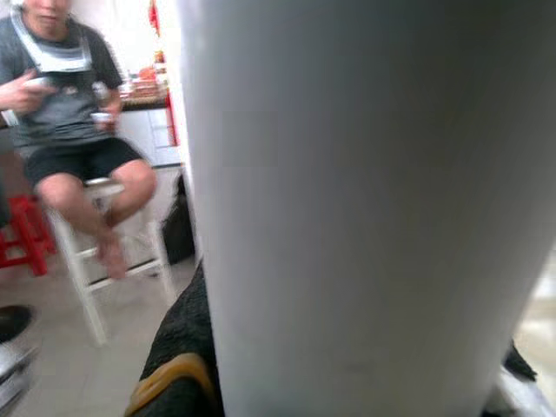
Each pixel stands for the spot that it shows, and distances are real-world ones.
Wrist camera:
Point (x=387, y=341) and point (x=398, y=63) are 3.8 cm apart.
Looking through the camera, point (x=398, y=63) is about 3.9 cm away.
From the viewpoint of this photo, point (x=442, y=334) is 5.3 cm away.
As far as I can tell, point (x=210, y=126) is 5.2 cm from the camera.
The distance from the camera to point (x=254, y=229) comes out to 5.2 cm.
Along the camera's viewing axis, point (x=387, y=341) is 5.2 cm out.
